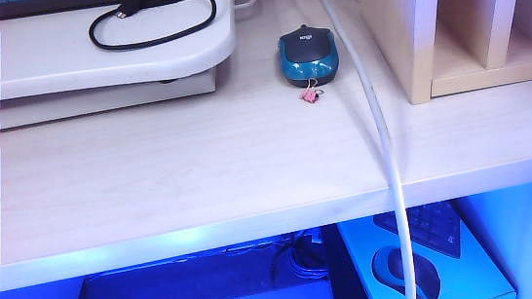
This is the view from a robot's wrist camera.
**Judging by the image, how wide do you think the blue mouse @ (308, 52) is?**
5.3cm.

